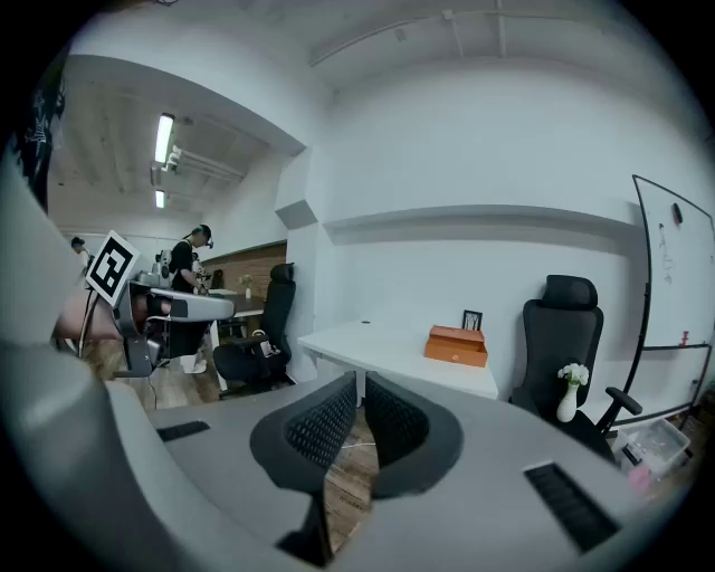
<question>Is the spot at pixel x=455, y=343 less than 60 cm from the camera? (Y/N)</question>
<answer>N</answer>
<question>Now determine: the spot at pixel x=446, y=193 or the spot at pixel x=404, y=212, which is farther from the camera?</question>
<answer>The spot at pixel x=404, y=212 is the farther one.</answer>
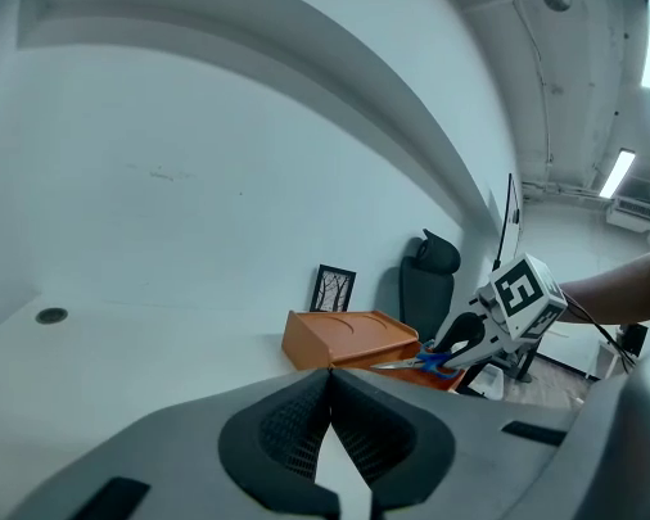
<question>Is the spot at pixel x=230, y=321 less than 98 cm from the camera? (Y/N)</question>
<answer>Y</answer>
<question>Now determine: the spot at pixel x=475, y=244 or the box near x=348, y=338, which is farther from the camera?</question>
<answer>The spot at pixel x=475, y=244 is the farther one.</answer>
